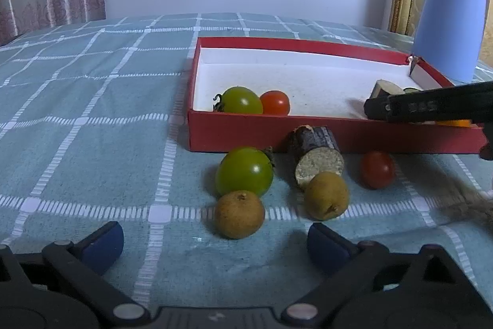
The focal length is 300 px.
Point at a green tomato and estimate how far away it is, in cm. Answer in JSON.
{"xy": [244, 172], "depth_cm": 16.3}
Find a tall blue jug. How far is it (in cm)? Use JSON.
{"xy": [452, 23], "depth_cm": 36.4}
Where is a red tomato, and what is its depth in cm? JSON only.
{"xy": [378, 169], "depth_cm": 17.9}
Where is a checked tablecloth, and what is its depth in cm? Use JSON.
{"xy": [65, 141], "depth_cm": 22.5}
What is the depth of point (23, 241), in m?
0.142
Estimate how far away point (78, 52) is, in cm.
41.7
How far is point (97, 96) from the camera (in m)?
0.291
